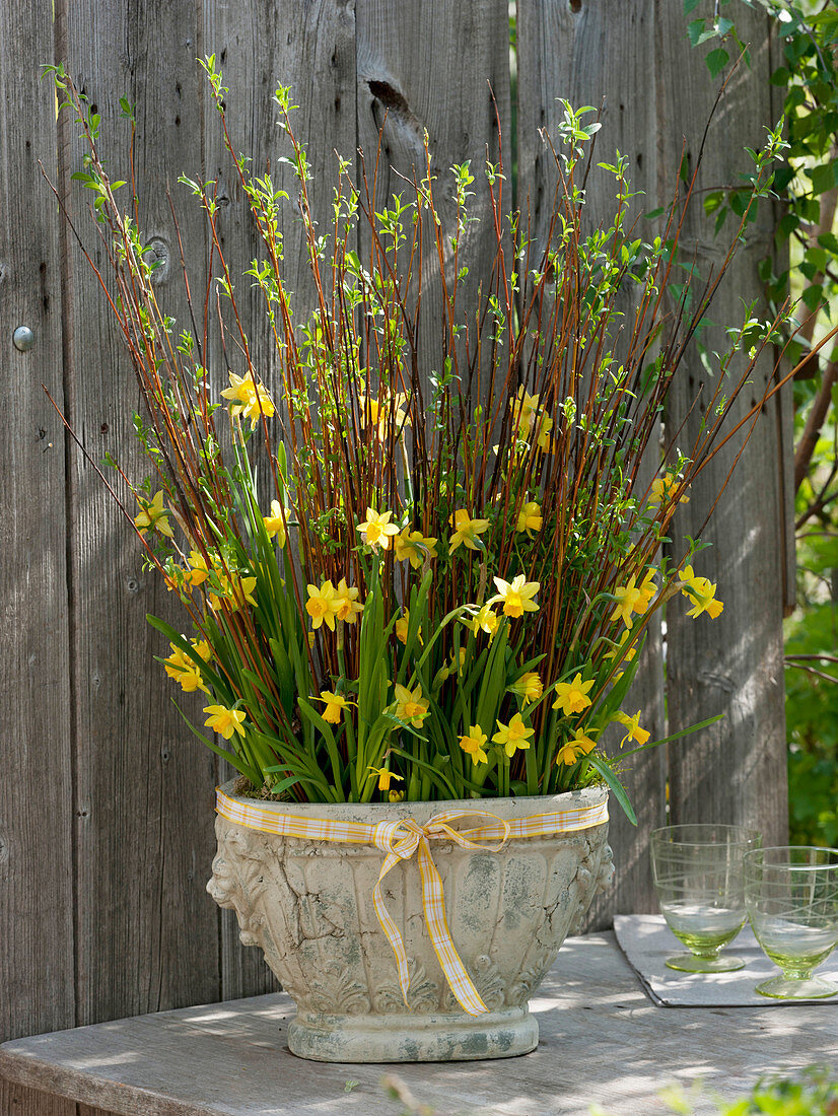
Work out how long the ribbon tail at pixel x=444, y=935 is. roughly 0.14 m
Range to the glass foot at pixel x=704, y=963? roughly 1.69 m
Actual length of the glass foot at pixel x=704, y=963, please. roughly 0.07 m
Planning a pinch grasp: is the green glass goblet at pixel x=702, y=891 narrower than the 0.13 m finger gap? yep
